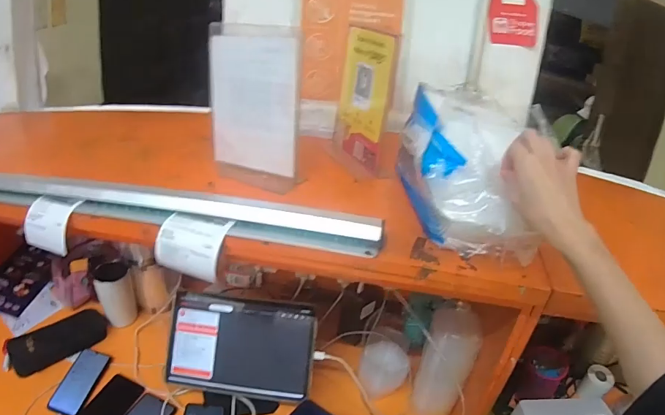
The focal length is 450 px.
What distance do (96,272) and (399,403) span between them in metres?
0.67

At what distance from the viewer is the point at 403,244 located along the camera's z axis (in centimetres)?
50.2

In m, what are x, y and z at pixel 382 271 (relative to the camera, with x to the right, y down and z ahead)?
(0.053, 0.067, 0.469)

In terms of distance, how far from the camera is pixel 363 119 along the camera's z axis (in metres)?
0.67

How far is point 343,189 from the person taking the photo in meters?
0.62

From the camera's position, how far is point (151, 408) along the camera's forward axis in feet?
2.34

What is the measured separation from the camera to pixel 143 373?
78.1 cm

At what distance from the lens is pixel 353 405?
75.3cm

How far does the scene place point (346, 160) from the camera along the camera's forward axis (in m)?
0.71

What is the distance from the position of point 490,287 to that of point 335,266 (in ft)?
0.56

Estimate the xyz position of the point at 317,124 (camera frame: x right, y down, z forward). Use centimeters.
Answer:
(-2.5, -14.5, 78.0)

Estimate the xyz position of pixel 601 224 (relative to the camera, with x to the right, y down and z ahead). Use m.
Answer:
(0.446, 0.015, 0.656)

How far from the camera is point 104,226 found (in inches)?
20.57

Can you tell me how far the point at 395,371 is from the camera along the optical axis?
78.2cm

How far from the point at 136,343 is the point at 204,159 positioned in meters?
0.45
